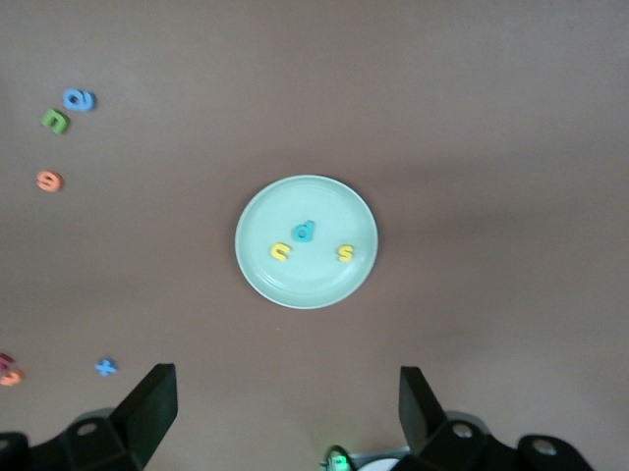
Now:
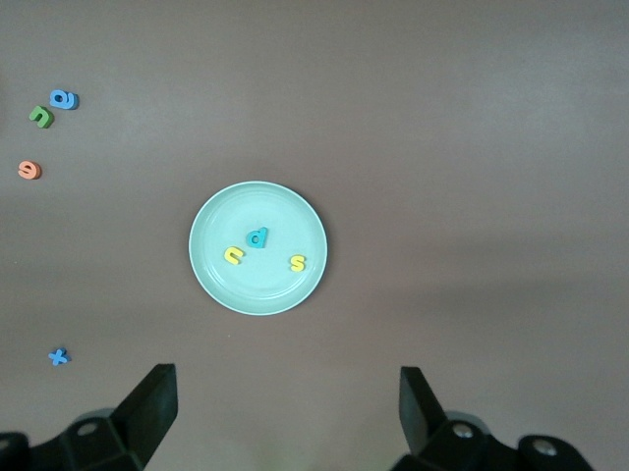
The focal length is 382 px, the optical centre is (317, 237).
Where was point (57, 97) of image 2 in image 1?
[72, 98]
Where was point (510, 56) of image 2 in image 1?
[560, 21]
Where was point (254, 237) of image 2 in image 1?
[300, 232]
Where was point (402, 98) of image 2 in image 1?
[448, 75]
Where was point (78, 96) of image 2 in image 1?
[95, 96]
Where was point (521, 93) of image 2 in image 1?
[569, 61]
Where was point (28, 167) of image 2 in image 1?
[48, 178]
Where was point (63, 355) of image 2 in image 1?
[110, 365]
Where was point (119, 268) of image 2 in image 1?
[160, 274]
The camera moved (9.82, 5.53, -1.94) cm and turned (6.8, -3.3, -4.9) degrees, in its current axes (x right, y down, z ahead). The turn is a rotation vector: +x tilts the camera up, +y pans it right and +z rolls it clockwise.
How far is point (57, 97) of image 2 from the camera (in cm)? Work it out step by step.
Match in image 1: (72, 98)
Lens distortion: small
Without the rotation = (72, 98) rotated by (-6.8, 3.3, 4.9) degrees = (120, 133)
Disparity in x = 120 - 57 = 63 px
Pixels from centre = 120 - 317 = -197 px
Depth = (focal length × move right - pixels from centre × move ahead) / disparity = (382 × 9.82 - (-197) × (-1.94)) / 63 = (3751.24 - 382.18) / 63 = 3369.06 / 63 = 53.5 cm
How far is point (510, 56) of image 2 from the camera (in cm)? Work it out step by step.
Match in image 1: (560, 21)
Lens distortion: small
Without the rotation = (560, 21) rotated by (-6.8, 3.3, 4.9) degrees = (593, 92)
Disparity in x = 593 - 510 = 83 px
Pixels from centre = 593 - 317 = 276 px
Depth = (focal length × move right - pixels from centre × move ahead) / disparity = (382 × 9.82 - 276 × (-1.94)) / 83 = (3751.24 - (-535.44)) / 83 = 4286.68 / 83 = 51.6 cm
